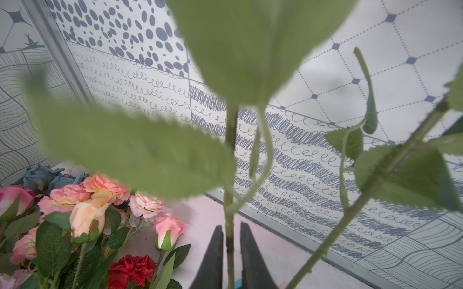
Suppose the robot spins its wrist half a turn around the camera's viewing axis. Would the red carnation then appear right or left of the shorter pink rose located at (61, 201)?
Left
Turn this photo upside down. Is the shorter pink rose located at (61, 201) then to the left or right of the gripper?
Right
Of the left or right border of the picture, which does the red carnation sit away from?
Right
